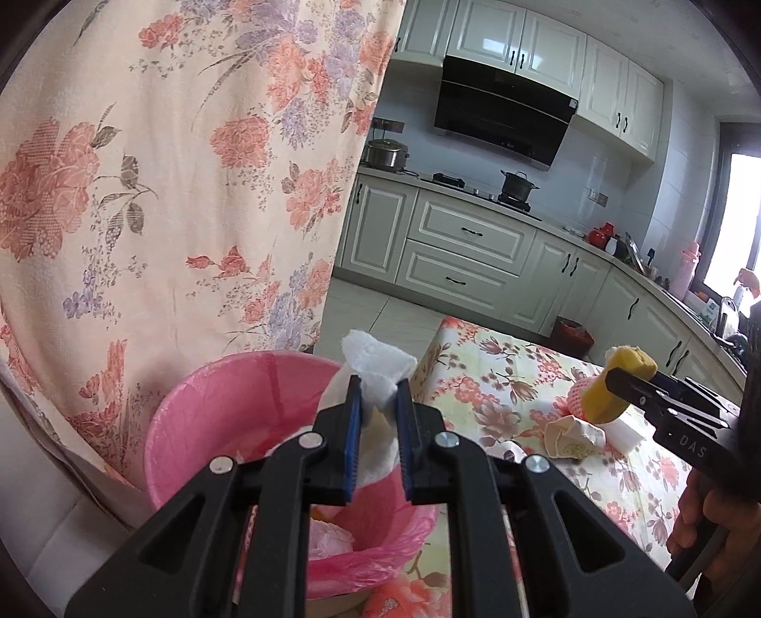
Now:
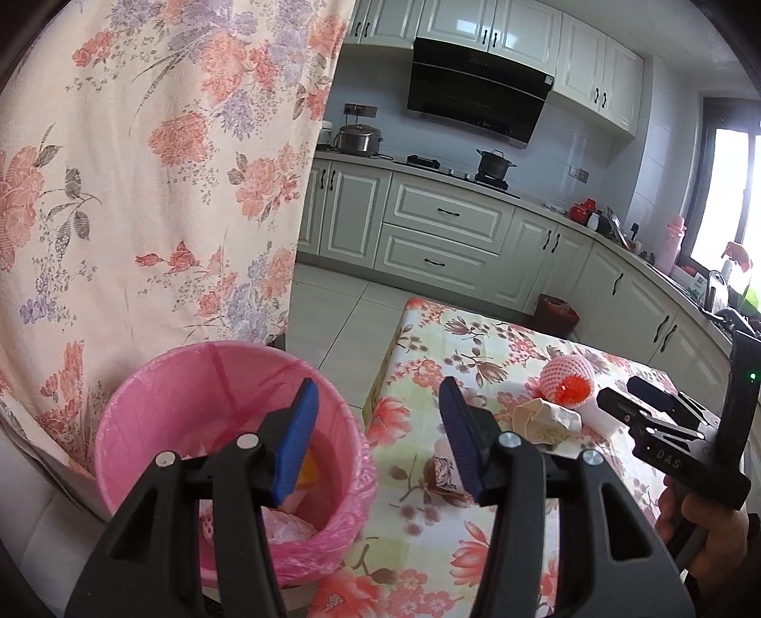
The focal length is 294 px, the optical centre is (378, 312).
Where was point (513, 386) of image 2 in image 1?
[543, 405]
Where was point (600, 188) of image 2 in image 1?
[619, 213]
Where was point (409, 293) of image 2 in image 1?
[429, 309]
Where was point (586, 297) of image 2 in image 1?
[601, 321]
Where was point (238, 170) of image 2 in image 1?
[290, 179]
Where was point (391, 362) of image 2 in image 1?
[432, 378]
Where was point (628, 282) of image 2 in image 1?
[643, 307]
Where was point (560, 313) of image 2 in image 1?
[575, 336]
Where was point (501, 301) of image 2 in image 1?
[518, 321]
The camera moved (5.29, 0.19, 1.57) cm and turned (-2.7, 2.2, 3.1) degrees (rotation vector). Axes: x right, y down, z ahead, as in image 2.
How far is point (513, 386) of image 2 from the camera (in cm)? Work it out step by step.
In image 1: (543, 405)
Lens distortion: too large to triangulate
Depth by eye ≈ 41.4 cm
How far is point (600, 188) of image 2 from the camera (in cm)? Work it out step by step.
In image 1: (619, 213)
Lens distortion: too large to triangulate
Depth by eye ≈ 168.5 cm
